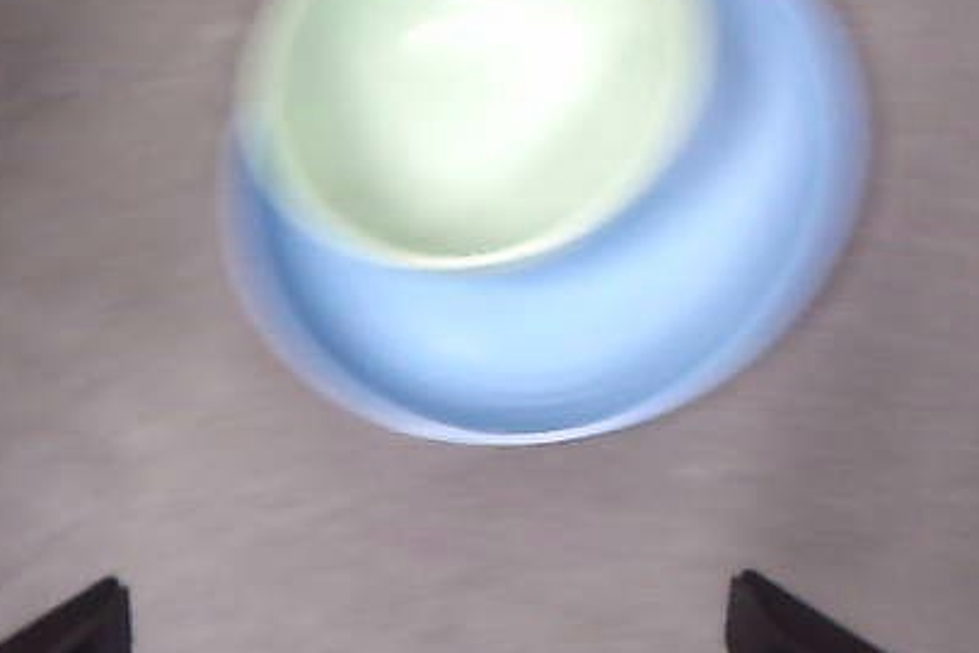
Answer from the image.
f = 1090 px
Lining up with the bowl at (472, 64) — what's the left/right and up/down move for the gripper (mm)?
right by 16 millimetres / up by 25 millimetres

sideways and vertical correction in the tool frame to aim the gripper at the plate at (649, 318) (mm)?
right by 73 millimetres / down by 48 millimetres

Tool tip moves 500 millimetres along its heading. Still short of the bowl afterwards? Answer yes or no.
no

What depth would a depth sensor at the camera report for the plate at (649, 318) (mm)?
roughly 359 millimetres

